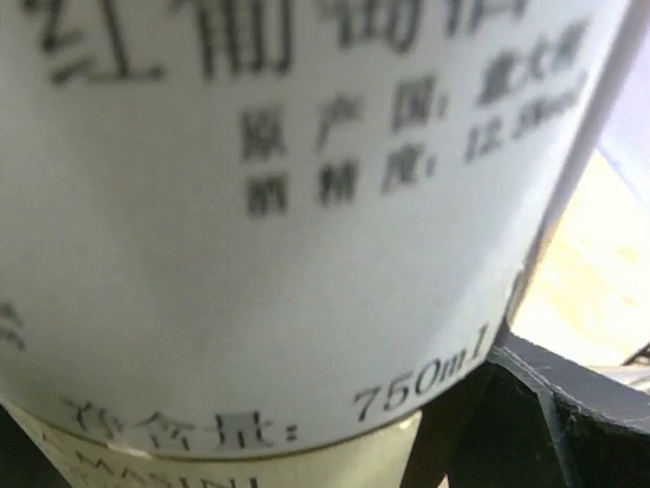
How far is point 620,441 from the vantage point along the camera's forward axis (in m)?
0.077

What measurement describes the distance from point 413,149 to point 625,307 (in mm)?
622

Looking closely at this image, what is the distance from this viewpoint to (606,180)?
2.354ft

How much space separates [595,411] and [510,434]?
0.021 m

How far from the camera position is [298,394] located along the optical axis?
63mm

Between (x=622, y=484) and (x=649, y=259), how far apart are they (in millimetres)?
642

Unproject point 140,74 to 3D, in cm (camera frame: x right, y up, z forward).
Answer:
(-1.2, 1.1, 3.6)

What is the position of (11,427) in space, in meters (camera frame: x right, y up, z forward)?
(-0.038, -0.022, 0.070)

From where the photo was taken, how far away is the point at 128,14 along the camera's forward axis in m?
0.034

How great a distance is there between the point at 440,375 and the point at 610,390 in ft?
0.117

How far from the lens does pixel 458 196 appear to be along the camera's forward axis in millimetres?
51

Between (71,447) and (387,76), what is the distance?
0.061 meters

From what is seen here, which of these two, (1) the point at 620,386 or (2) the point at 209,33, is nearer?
(2) the point at 209,33

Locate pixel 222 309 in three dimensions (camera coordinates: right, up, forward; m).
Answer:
(-0.009, -0.006, 0.052)

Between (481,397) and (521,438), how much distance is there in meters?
0.015

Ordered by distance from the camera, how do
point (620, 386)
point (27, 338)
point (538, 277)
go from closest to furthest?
point (27, 338) → point (620, 386) → point (538, 277)

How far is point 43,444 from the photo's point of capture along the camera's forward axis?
0.078 metres

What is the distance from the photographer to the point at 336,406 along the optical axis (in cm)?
6.8

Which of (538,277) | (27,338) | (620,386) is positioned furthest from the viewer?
(538,277)

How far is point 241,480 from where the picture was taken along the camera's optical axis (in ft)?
0.247

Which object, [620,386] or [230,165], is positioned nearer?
[230,165]

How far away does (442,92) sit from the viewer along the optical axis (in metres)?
0.044

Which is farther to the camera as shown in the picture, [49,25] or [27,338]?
[27,338]
